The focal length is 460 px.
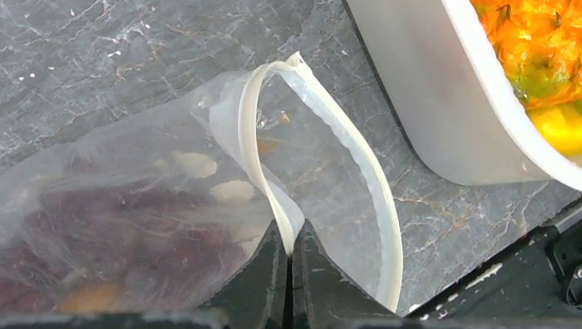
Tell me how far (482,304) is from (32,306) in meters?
0.354

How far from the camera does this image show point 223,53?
0.369 metres

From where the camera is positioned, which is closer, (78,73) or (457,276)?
(78,73)

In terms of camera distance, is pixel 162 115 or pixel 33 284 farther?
pixel 162 115

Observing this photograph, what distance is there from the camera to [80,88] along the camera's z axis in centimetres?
33.1

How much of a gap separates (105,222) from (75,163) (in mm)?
47

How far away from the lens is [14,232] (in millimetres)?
299

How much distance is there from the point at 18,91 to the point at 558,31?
351 millimetres

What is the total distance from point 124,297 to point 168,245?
0.149ft

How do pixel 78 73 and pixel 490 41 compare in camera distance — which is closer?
pixel 490 41

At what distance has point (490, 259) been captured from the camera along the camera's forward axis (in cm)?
41.5

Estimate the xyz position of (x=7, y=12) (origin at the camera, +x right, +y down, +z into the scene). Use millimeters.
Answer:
(-200, -108, 325)

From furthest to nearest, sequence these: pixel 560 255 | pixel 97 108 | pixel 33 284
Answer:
pixel 560 255 > pixel 97 108 > pixel 33 284

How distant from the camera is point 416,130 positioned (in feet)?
1.248

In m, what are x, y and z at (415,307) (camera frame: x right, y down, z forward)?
(0.104, 0.120, 0.379)

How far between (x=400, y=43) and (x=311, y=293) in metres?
0.286

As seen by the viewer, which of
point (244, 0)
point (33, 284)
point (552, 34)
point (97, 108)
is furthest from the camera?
point (244, 0)

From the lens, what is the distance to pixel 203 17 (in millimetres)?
369

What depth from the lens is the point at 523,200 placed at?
17.04 inches

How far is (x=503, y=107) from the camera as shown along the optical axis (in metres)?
0.255

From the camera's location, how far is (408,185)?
0.398 metres

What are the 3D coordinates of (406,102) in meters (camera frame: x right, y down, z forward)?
(0.095, -0.051, 0.373)

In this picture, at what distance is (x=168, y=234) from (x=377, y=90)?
216mm
